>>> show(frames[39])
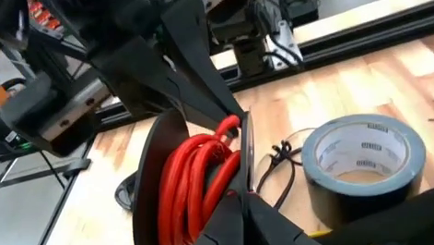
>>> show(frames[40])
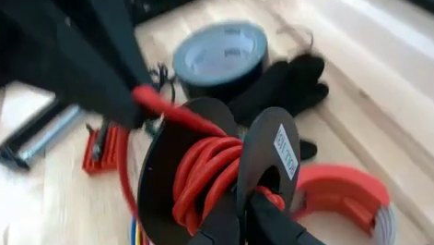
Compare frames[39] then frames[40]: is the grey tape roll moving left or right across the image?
left
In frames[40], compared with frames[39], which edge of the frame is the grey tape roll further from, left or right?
right
